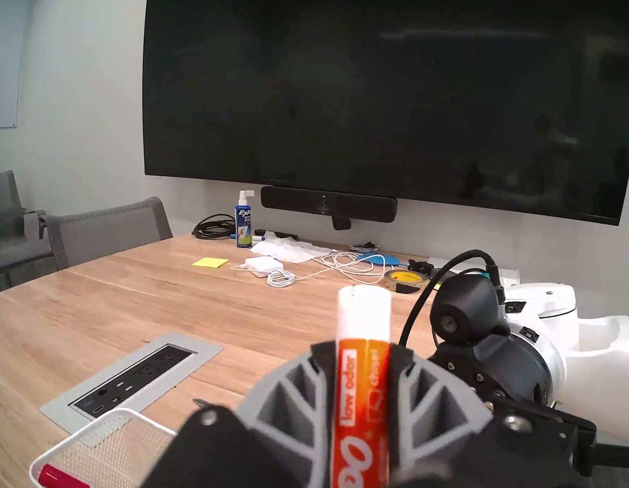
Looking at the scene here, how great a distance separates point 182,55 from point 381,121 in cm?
78.1

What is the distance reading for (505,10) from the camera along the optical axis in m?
0.773

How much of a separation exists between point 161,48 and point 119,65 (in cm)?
40.0

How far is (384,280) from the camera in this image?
866 mm

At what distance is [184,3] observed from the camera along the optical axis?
1176mm

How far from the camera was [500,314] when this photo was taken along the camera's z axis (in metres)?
0.205

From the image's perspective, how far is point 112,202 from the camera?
5.562ft

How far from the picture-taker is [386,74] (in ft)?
3.123

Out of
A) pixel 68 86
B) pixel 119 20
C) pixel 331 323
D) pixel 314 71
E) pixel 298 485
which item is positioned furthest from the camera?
pixel 68 86

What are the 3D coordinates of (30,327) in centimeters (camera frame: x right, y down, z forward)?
(-53.5, 14.8, 59.4)

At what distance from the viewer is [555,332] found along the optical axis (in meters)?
0.228

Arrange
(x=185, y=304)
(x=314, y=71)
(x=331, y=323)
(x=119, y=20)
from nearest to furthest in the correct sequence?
(x=331, y=323), (x=185, y=304), (x=314, y=71), (x=119, y=20)

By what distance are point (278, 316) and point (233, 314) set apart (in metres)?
0.088

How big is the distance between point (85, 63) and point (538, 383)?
214.4cm

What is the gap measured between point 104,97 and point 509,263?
73.95 inches

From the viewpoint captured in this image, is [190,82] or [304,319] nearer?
[304,319]

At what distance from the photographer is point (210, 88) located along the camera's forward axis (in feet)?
3.938

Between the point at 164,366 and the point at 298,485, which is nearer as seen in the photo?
the point at 298,485

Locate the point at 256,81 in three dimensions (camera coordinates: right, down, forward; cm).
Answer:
(-19.4, -53.1, 112.4)

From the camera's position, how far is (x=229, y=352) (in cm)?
55.1

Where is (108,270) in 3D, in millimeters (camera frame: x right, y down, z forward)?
(-549, 67, 909)

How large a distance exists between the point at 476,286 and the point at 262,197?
1057mm

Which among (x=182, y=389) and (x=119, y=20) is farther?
(x=119, y=20)
